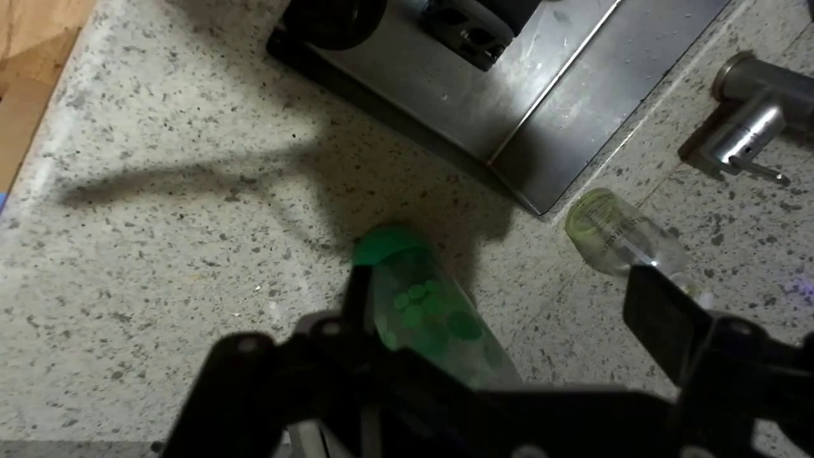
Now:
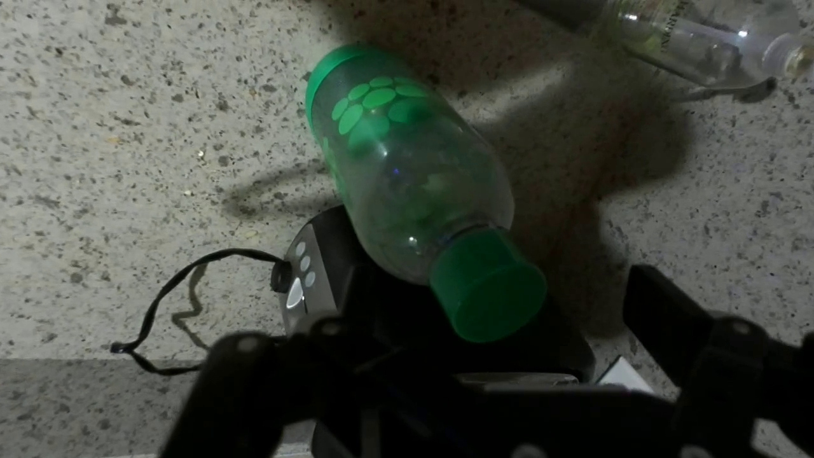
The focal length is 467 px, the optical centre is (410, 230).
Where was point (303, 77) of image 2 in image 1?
[352, 241]
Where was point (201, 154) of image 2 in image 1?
[258, 287]
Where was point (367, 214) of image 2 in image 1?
hidden
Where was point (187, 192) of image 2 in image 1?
[236, 313]
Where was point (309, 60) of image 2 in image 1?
[359, 230]
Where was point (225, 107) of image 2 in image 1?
[288, 257]
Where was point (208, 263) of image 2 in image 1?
hidden
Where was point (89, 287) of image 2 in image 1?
[124, 382]
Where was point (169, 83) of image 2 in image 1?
[254, 240]
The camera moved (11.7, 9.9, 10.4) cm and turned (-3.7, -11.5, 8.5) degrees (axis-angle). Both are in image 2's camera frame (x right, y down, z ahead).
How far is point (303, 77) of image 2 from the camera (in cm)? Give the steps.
Same point in image 1: (352, 241)
Lens distortion: small
Without the rotation = (352, 241) rotated by (3.7, 11.5, -8.5) degrees = (446, 212)
Shift in x = 446 - 303 = 143 px
Pixels from centre = 446 - 410 = 36 px
Depth = (focal length × move right - pixels from centre × move ahead) / shift = (467 × 11.7 - 36 × 10.4) / 143 = (5463.9 - 374.4) / 143 = 5089.5 / 143 = 35.6 cm
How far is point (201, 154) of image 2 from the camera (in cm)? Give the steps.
Same point in image 1: (258, 287)
Lens distortion: small
Without the rotation = (258, 287) rotated by (3.7, 11.5, -8.5) degrees = (364, 269)
Shift in x = 364 - 201 = 163 px
Pixels from centre = 364 - 410 = -46 px
Depth = (focal length × move right - pixels from centre × move ahead) / shift = (467 × 11.7 - (-46) × 10.4) / 163 = (5463.9 - (-478.4)) / 163 = 5942.3 / 163 = 36.5 cm
